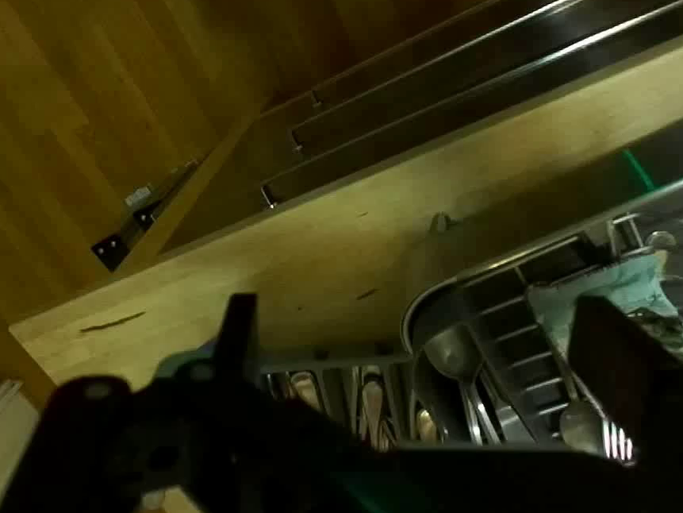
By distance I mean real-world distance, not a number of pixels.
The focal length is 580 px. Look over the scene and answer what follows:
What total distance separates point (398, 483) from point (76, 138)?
1607 millimetres

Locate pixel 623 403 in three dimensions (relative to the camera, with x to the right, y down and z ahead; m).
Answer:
(0.064, 0.034, 0.139)

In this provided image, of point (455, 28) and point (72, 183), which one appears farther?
point (72, 183)

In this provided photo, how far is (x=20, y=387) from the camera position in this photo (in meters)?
1.96

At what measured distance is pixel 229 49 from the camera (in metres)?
1.33

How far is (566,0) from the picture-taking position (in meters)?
0.70

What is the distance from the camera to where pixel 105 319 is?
0.59 metres

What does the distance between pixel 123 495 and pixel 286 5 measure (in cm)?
131.2

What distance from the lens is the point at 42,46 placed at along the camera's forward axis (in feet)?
4.49

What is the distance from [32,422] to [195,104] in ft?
4.34

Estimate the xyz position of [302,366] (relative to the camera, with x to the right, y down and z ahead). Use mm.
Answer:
(-37, 102, 539)

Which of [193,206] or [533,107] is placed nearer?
[533,107]

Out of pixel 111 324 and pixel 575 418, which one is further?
pixel 111 324

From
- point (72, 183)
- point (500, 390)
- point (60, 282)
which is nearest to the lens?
point (500, 390)

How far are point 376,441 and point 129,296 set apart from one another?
293 mm

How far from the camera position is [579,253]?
45.0 centimetres

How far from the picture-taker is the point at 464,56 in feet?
2.40

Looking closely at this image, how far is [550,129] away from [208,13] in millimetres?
1063

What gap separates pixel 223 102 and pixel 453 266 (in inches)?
44.54

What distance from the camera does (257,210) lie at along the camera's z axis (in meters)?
0.64

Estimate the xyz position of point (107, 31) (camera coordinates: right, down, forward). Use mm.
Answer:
(-553, -532, 1335)

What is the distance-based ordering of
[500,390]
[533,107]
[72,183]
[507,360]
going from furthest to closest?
[72,183], [507,360], [533,107], [500,390]

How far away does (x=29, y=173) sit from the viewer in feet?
5.08
